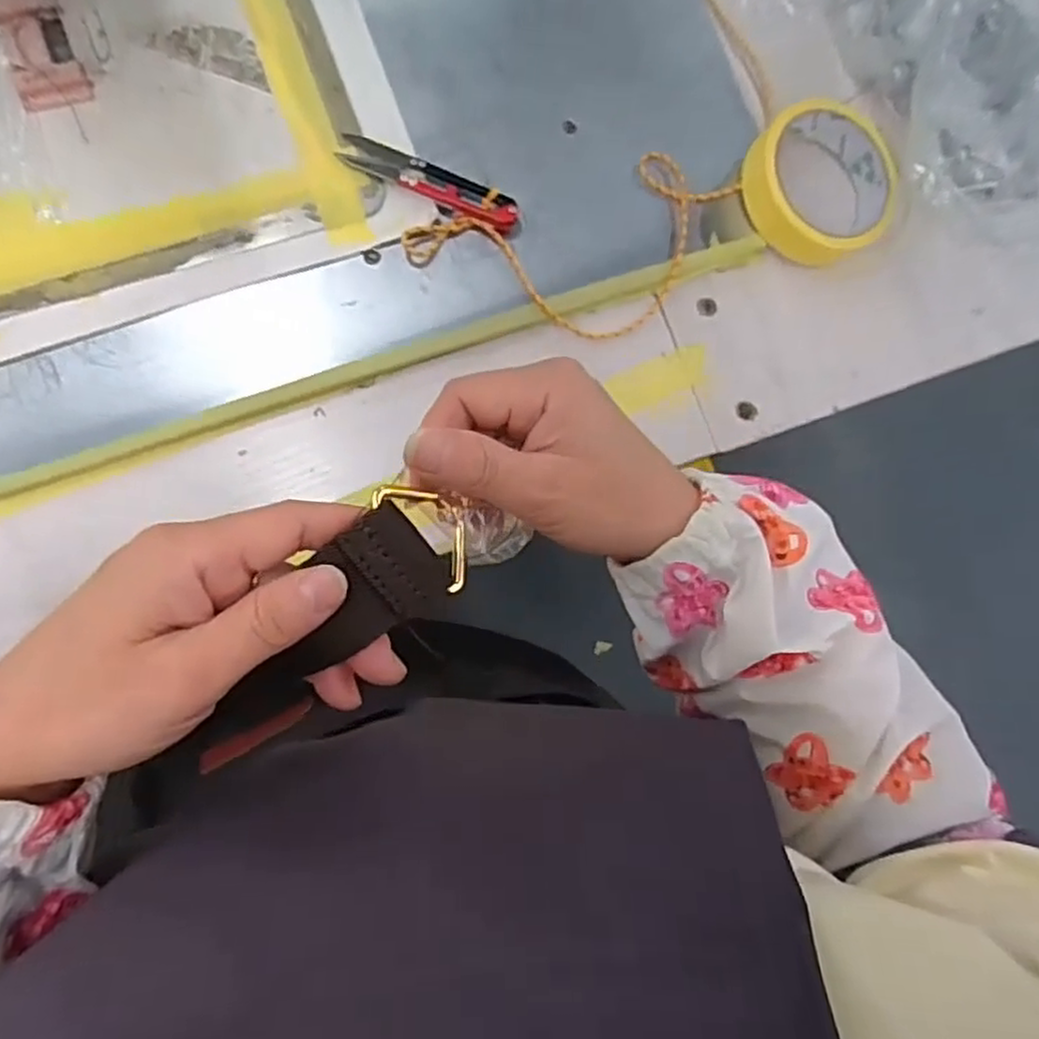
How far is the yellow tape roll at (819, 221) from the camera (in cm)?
44.1
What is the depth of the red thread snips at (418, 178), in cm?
40.9
